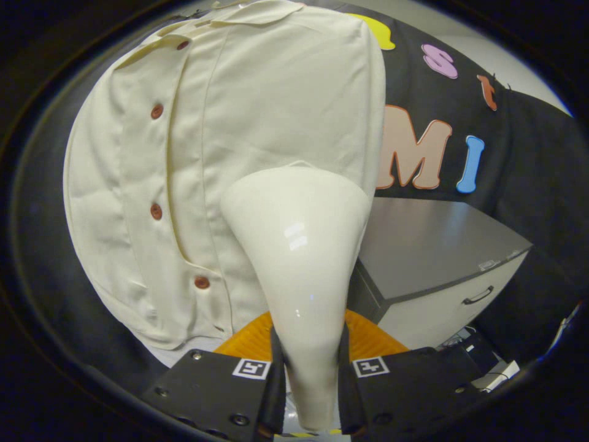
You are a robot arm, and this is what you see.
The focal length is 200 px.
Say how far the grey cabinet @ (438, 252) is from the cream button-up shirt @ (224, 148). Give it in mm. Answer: 309 mm.
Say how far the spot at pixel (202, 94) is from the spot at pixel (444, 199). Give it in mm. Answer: 856 mm.
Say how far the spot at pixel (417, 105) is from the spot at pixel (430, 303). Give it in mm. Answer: 643 mm.
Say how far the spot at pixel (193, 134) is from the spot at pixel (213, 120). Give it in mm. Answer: 20 mm.
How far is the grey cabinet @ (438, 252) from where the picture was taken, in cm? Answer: 23.9 cm.
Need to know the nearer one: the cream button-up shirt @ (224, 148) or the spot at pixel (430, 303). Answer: The cream button-up shirt @ (224, 148).
